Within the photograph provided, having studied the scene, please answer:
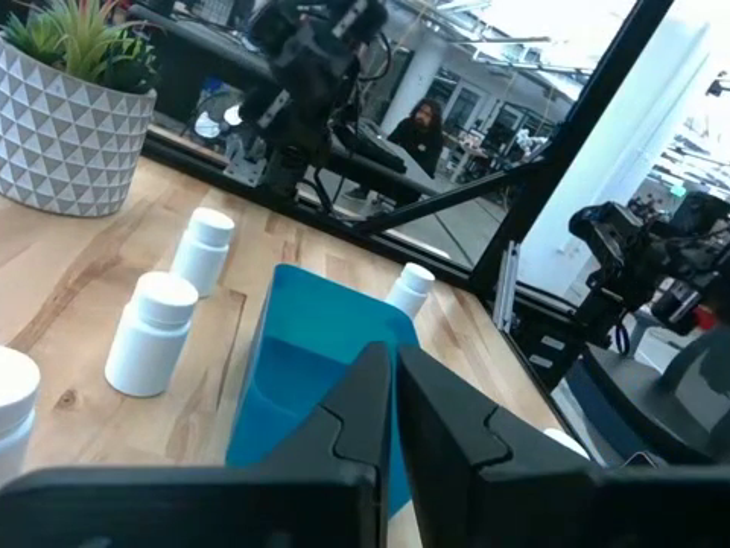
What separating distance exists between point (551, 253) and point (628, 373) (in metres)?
2.198

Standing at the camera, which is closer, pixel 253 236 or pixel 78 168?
pixel 78 168

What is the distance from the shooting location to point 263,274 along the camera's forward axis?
55.5 centimetres

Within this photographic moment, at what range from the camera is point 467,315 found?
75.4 cm

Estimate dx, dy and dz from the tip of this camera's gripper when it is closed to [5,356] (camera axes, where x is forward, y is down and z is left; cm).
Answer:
(9.0, 1.5, 15.8)

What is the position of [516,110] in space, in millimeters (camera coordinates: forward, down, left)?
(4380, -1438, -1328)

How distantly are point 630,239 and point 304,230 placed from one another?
0.555m

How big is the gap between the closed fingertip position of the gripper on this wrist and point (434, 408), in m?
0.036

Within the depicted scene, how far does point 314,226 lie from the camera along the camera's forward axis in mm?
791

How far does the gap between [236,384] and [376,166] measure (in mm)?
858

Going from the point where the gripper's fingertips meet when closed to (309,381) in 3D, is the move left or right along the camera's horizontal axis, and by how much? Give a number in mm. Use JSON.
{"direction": "left", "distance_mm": 54}

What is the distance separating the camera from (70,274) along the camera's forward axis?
392 mm

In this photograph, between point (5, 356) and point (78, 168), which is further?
point (78, 168)

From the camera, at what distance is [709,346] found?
172.0cm

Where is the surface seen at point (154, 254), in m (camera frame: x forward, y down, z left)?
(0.480, -0.019, 0.208)

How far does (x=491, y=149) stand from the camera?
4496 millimetres

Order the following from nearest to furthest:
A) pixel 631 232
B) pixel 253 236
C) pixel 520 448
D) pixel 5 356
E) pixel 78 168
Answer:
pixel 520 448
pixel 5 356
pixel 78 168
pixel 253 236
pixel 631 232

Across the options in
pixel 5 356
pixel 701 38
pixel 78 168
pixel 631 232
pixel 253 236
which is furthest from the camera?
pixel 701 38

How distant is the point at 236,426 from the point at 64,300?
182 millimetres

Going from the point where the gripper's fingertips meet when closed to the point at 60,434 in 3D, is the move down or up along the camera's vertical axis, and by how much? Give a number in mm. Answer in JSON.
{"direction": "down", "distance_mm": 68}

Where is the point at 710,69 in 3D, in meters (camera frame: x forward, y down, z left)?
(3.327, -1.358, -2.296)

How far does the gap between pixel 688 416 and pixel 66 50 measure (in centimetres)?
188.8

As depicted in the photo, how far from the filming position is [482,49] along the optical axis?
13.900 feet

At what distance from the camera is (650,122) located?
346.2cm

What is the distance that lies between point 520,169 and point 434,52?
391.0 cm

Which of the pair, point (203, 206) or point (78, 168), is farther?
point (203, 206)

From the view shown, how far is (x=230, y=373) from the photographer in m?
0.376
